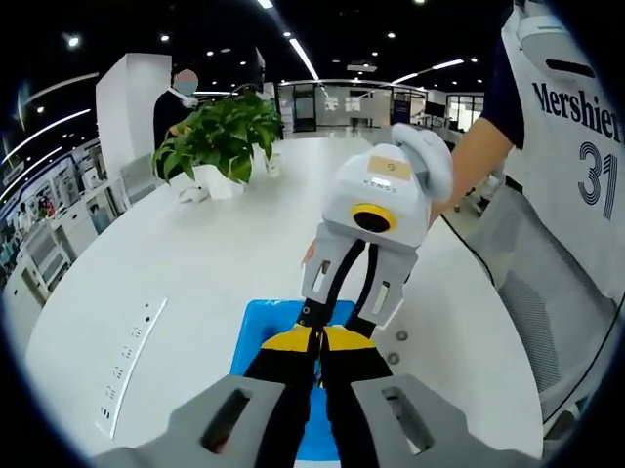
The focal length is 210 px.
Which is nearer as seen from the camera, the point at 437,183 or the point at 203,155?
the point at 437,183

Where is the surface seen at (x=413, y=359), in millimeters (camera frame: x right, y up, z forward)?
(116, -148, 195)

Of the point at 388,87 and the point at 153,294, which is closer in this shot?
the point at 153,294

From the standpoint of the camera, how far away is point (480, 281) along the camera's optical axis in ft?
0.918

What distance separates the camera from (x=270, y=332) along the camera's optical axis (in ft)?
0.779

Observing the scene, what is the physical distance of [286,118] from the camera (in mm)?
5960

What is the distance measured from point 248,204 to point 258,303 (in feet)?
1.311

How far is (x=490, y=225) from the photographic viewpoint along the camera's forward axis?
0.323 m

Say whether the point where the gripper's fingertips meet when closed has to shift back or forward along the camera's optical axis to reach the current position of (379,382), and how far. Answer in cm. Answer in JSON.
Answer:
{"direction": "back", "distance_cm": 6.2}

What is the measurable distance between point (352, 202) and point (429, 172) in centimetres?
5.5

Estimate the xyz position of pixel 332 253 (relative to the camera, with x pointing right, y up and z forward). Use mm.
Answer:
(13, -15, 168)

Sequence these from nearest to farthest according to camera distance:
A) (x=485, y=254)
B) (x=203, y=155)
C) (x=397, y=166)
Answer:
(x=397, y=166) → (x=485, y=254) → (x=203, y=155)

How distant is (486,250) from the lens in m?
0.326

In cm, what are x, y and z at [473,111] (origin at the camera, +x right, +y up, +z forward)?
(457.0, 363.0, 387.3)

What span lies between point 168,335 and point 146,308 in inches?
3.41

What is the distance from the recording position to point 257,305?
21.9 centimetres

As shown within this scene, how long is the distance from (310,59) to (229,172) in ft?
18.896

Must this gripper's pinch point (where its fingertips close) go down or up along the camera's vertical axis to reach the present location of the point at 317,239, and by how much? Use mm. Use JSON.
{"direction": "up", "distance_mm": 55}

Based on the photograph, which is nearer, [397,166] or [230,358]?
[397,166]

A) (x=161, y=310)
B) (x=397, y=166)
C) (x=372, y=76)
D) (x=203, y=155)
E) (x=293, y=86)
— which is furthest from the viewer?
(x=293, y=86)

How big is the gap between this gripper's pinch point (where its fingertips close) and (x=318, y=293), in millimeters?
45

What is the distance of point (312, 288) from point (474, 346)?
24.3cm

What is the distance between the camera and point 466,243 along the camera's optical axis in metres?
0.377

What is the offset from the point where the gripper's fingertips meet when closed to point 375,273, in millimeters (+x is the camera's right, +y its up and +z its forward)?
(42, 29, 39)

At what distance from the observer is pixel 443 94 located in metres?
4.492

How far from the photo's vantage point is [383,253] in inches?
6.19
